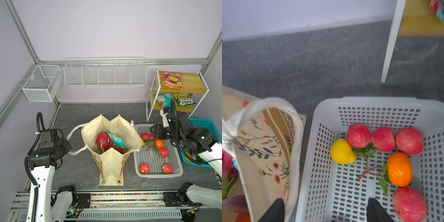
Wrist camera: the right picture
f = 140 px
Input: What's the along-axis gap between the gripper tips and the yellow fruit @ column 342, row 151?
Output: 8.1 inches.
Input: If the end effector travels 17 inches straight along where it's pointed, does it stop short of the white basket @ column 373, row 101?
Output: No.
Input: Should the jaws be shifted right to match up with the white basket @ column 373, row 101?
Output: Yes.
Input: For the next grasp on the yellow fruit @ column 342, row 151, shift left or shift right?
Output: Right.
